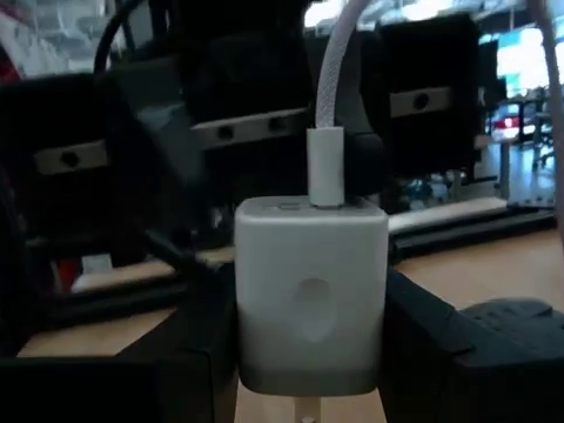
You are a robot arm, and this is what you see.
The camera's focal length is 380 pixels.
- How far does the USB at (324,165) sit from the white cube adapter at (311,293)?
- 2.8 cm or so.
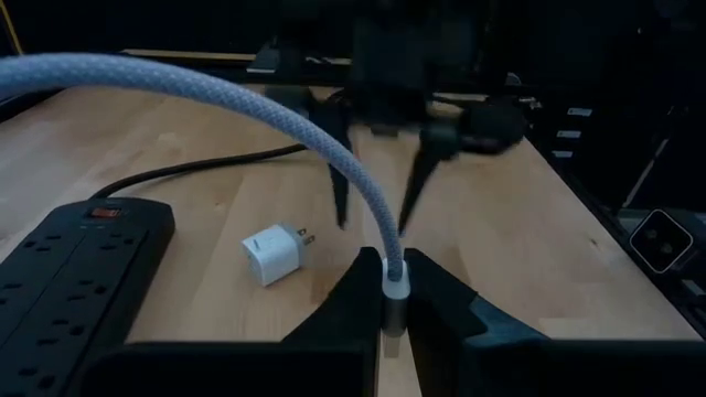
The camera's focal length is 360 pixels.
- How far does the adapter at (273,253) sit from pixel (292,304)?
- 4.1 cm or so.
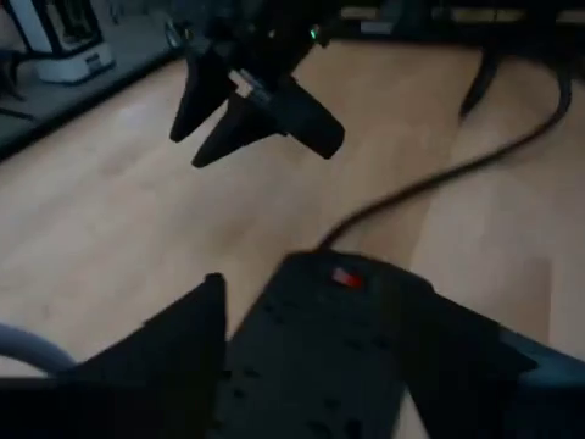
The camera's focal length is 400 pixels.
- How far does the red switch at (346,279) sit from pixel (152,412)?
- 21.5 cm or so.
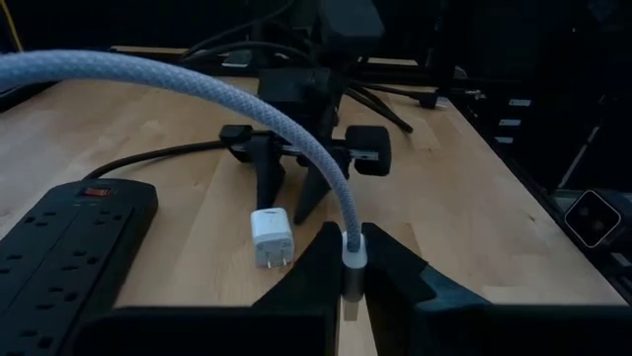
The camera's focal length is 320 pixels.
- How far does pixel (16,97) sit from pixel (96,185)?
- 33.2 cm or so.
